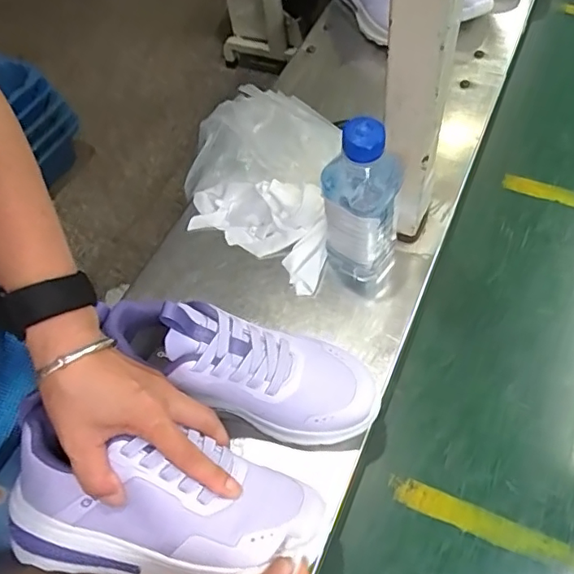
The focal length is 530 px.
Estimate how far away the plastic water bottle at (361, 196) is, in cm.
45.1
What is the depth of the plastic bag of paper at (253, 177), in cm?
54.9
